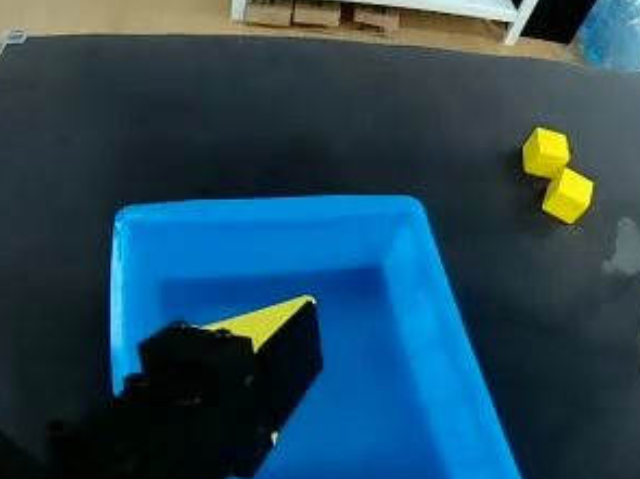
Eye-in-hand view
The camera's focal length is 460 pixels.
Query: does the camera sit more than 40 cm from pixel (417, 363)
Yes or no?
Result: No
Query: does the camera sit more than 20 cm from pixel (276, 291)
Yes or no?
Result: Yes
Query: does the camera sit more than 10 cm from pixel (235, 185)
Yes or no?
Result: Yes
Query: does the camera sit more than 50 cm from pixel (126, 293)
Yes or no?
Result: No
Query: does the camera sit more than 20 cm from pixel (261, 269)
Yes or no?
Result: Yes
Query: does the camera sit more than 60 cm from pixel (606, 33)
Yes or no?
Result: Yes
